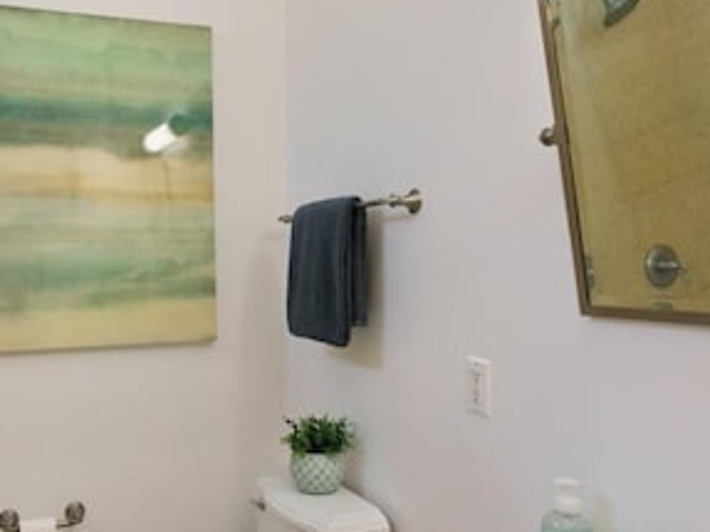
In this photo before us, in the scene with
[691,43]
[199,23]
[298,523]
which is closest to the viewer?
[691,43]

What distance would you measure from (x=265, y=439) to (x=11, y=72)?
131cm

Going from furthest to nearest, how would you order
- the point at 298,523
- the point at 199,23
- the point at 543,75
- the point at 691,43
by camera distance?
the point at 199,23, the point at 298,523, the point at 543,75, the point at 691,43

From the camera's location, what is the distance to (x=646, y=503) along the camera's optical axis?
111 centimetres

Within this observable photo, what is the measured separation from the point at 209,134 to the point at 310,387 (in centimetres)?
81

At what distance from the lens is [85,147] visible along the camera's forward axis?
1811mm

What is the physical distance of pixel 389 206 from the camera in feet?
5.38

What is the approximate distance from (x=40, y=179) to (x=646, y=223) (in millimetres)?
1455

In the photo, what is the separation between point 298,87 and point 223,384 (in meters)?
0.94

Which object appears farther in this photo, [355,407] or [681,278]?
[355,407]

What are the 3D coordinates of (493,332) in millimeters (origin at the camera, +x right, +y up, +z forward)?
(252, -130, 1381)

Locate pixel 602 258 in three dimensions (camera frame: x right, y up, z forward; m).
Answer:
(0.38, 0.01, 1.16)

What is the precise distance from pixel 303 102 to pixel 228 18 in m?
0.36

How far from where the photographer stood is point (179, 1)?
1.99 m

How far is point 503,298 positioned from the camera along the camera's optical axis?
136 cm

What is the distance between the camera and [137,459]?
6.24 ft

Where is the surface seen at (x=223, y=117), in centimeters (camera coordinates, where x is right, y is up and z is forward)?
(-42, 46, 205)

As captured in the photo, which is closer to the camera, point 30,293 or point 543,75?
point 543,75

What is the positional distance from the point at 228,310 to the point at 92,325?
42cm

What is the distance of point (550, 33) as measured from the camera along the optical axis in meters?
1.20

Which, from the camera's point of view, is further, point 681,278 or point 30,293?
point 30,293

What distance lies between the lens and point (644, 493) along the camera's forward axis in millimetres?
1110

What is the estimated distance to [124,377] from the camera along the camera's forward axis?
1.88m
